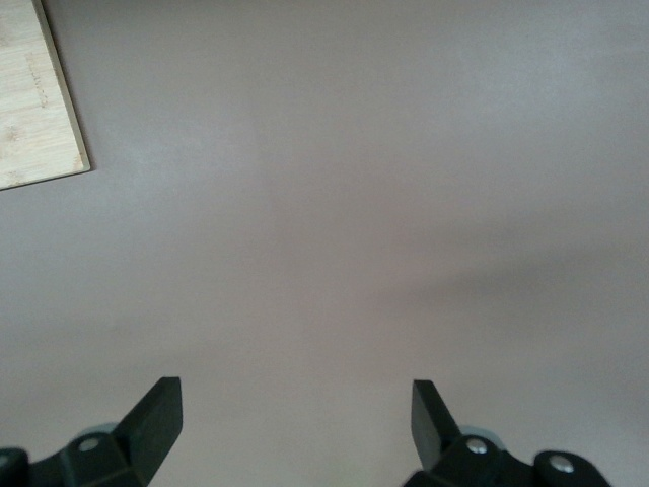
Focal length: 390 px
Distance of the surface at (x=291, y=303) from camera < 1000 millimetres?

yes

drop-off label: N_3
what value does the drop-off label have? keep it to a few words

N_3

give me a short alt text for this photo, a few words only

open gripper over a mostly bare grey surface

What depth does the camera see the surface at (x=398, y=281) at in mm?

about 573 millimetres

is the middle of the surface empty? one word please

yes

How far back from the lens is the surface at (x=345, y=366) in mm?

about 597 millimetres

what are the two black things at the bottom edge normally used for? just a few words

gripping and picking things up

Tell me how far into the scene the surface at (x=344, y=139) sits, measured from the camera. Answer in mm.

about 539 millimetres

